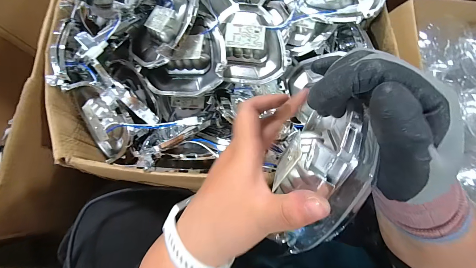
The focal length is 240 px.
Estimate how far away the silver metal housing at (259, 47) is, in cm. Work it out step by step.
Edge pixels: (253, 6), (253, 84)
Actual size: about 12.3 cm
Size in the image = 84 - 6 = 78 px
Depth = focal length * actual size / size in the image = 240 * 12.3 / 78 = 37.8 cm
